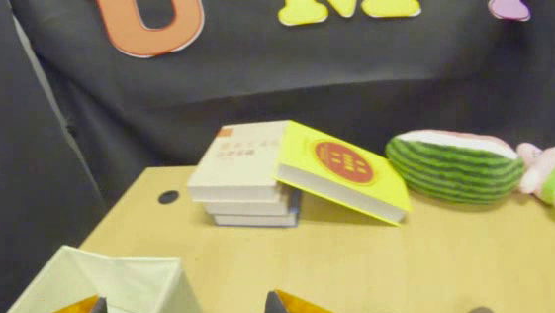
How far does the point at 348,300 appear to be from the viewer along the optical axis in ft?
1.433

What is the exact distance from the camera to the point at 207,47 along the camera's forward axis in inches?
30.83

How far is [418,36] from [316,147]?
456mm

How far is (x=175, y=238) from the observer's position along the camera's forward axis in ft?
2.028

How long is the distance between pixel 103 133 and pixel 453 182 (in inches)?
38.24

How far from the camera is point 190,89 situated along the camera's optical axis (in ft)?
2.758

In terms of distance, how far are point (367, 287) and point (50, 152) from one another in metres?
0.943

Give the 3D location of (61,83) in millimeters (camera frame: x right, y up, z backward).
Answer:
(-665, 287, -846)

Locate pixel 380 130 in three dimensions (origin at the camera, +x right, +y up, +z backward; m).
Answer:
(0.283, 0.082, -0.853)

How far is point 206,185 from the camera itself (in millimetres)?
568

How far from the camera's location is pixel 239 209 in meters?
0.594

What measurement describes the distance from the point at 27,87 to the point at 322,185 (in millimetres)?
873

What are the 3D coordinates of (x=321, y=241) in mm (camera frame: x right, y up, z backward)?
(84, -169, -565)

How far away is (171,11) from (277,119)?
1.412 ft

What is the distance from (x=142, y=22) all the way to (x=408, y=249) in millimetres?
856

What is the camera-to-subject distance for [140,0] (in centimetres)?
72.0

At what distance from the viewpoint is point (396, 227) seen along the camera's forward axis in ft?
1.863

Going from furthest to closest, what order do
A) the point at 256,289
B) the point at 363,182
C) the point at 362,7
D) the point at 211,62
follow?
the point at 211,62 > the point at 362,7 > the point at 363,182 > the point at 256,289

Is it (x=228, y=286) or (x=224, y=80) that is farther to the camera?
(x=224, y=80)

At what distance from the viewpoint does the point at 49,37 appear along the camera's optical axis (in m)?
0.741

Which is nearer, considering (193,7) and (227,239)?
(227,239)

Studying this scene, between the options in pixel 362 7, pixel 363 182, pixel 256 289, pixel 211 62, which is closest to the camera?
pixel 256 289

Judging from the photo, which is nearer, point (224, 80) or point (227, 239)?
point (227, 239)
